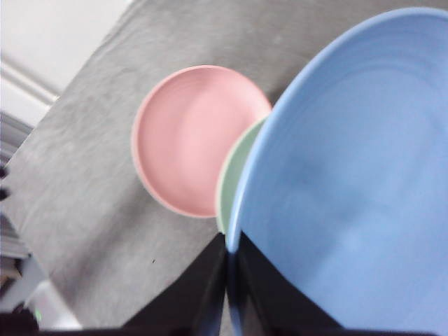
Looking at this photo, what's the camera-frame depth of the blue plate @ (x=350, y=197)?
It's about 162 mm away.
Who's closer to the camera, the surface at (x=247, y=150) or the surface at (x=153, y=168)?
The surface at (x=247, y=150) is closest.
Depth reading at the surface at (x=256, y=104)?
421 mm from the camera.
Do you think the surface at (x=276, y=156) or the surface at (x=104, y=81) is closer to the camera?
the surface at (x=276, y=156)
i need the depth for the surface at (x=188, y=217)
Estimated at 492 mm.
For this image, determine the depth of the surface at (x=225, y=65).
571 mm or so.
